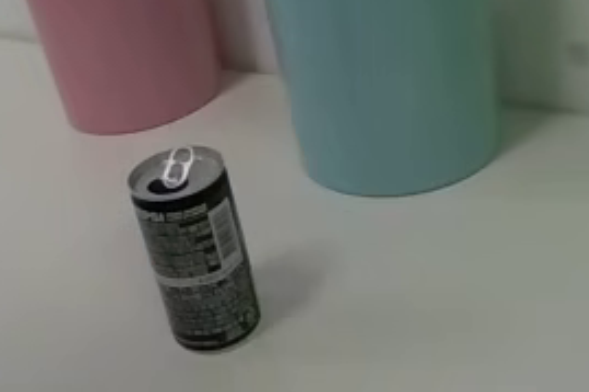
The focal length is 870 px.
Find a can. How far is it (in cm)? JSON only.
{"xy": [193, 250], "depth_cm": 44.7}
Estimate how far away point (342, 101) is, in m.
0.564
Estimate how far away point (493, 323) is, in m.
0.457
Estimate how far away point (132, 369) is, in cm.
47.6
